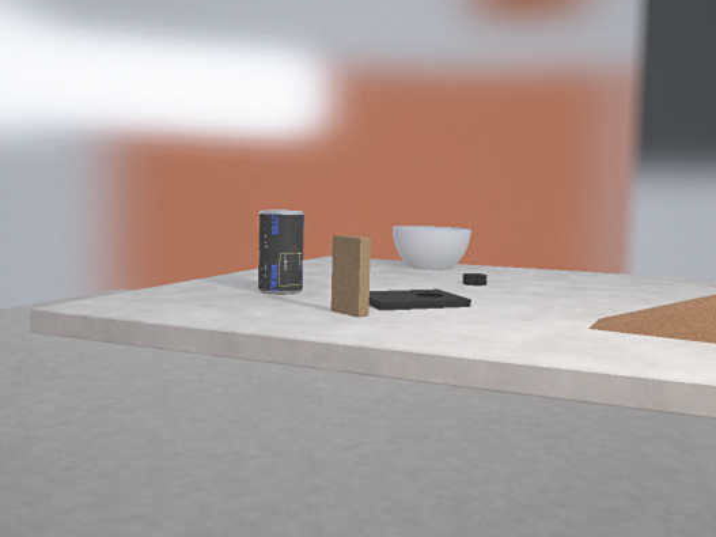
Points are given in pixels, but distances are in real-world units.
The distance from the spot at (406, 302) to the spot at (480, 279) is 11.6 in.
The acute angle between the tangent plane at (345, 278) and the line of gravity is 0°.
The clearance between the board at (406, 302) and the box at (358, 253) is 1.5 in.
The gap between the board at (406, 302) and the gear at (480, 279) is 5.9 in.
